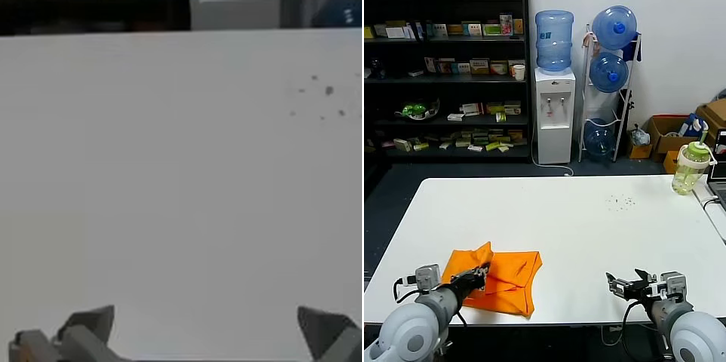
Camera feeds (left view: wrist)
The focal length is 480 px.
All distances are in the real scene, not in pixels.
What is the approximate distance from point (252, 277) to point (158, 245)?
0.080 metres

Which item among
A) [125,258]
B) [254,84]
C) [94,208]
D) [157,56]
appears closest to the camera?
[125,258]

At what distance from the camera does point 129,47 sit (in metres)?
0.655

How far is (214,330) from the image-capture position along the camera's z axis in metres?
0.322

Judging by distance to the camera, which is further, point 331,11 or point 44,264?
point 331,11

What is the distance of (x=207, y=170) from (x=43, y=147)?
178 millimetres

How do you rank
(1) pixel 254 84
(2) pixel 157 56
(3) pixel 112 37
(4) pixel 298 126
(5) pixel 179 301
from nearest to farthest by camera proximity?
(5) pixel 179 301
(4) pixel 298 126
(1) pixel 254 84
(2) pixel 157 56
(3) pixel 112 37

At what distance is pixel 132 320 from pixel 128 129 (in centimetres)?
23.2

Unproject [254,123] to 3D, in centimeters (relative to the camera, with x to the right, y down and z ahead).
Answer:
(7.5, -5.8, 49.5)

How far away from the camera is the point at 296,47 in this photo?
1.988 feet

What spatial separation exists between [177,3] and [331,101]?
141.5 cm

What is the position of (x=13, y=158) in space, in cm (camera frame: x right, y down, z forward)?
(-17.0, -2.2, 49.1)

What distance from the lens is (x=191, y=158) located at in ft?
1.514

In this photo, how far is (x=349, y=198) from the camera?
1.315 ft

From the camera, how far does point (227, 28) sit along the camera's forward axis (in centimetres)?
167.5

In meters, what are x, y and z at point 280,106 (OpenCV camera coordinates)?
(0.106, -0.079, 0.513)

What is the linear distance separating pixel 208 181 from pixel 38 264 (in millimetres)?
163

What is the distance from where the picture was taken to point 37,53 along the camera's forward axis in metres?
0.668

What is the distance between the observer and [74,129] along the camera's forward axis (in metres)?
0.519

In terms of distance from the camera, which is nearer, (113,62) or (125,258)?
(125,258)

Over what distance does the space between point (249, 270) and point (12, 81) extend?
0.420 m

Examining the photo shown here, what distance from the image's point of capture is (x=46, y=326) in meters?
0.337

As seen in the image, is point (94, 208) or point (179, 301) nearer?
point (179, 301)
